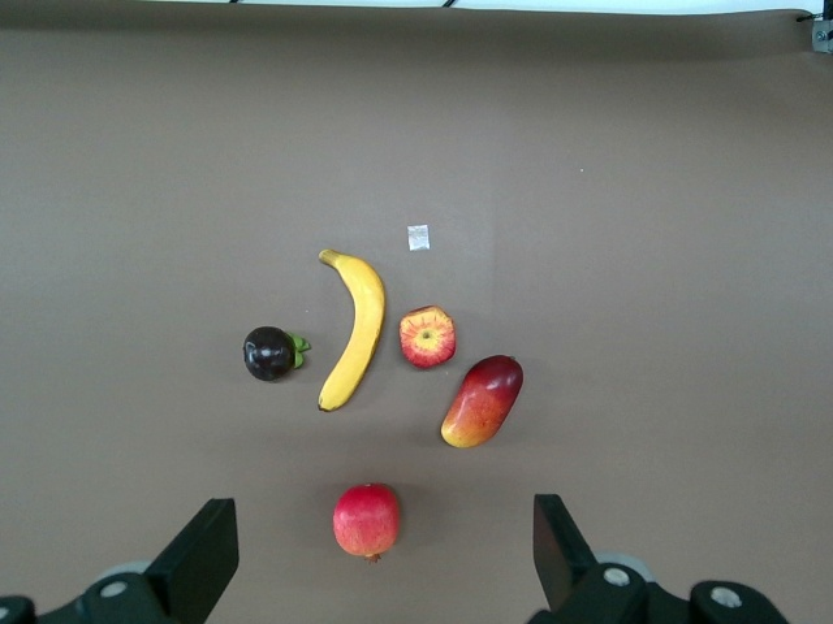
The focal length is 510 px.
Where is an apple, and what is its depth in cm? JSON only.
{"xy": [427, 338], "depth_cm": 55.5}
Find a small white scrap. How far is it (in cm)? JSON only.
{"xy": [419, 237], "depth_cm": 61.2}
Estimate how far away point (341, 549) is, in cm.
61.5
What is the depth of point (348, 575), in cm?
61.5
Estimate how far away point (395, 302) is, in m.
0.613
